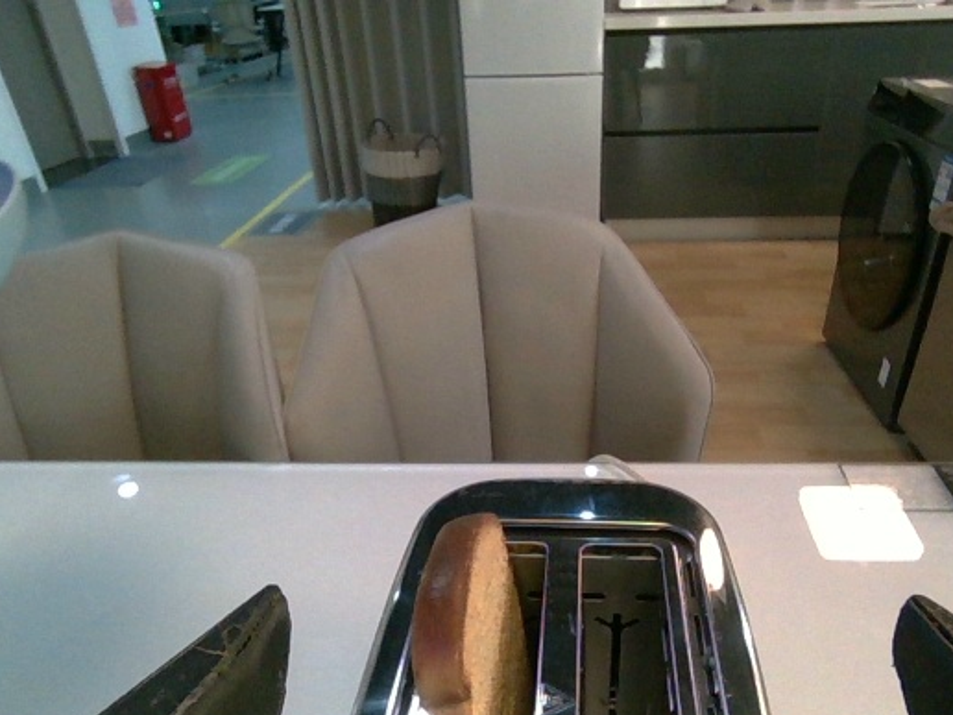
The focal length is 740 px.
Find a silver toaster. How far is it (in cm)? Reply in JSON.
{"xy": [606, 571], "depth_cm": 34.0}
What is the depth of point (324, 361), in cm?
79.7
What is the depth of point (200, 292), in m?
0.81
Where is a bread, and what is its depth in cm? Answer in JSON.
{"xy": [470, 660], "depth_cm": 24.3}
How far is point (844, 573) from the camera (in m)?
0.59
